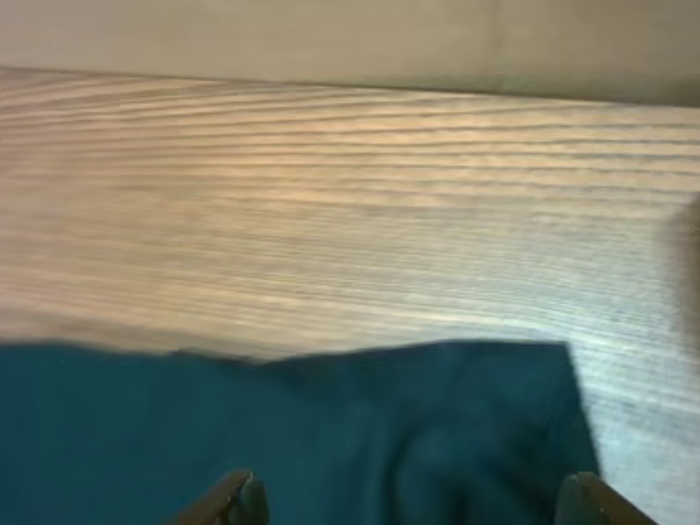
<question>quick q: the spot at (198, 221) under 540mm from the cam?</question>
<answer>yes</answer>
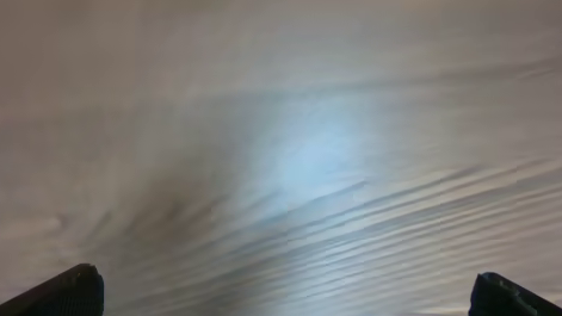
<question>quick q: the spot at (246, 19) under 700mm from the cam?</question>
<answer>yes</answer>
